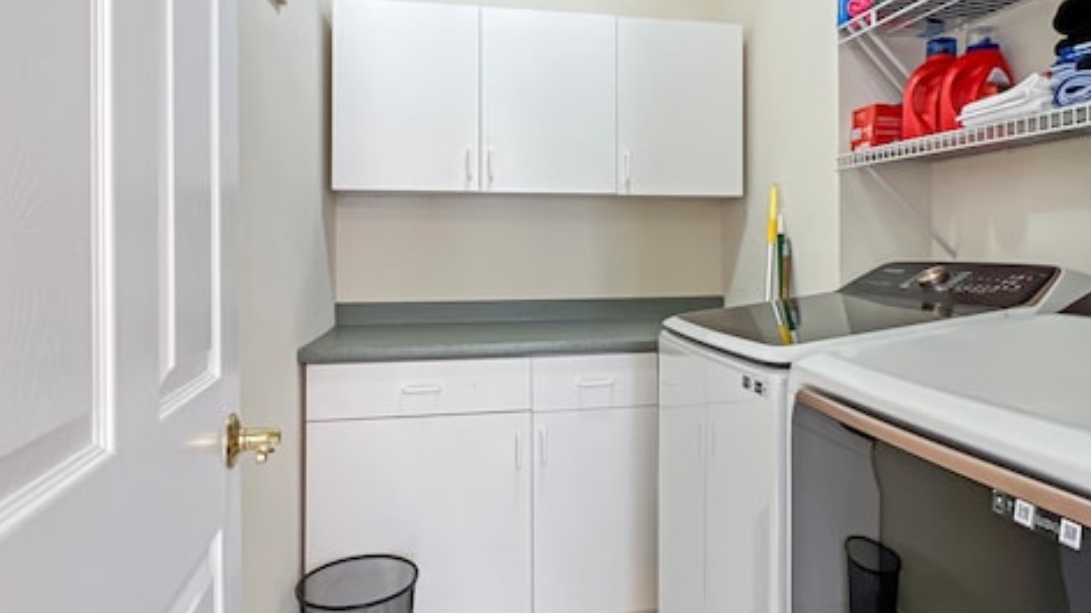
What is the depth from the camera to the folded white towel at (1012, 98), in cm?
133.8
